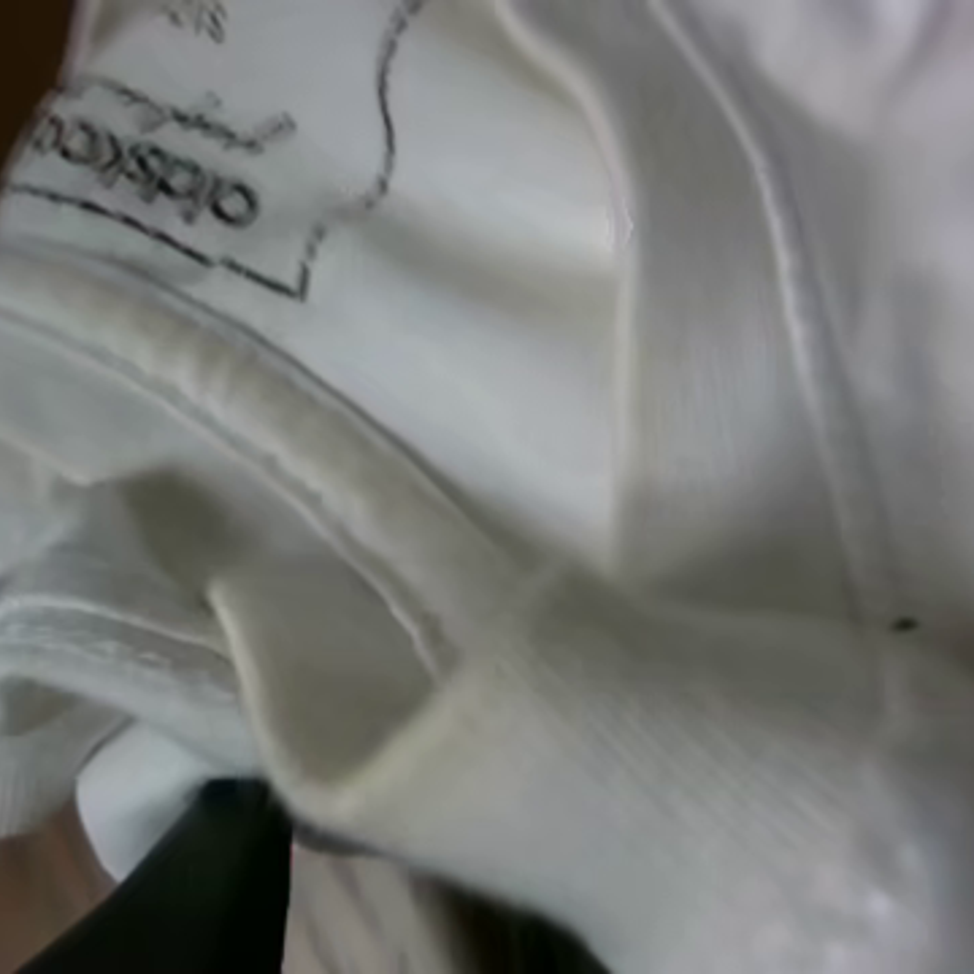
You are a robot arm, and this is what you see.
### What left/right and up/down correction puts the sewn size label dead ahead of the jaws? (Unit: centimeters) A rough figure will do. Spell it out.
left: two centimetres / up: six centimetres

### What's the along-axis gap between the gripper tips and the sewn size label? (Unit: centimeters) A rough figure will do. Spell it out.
three centimetres

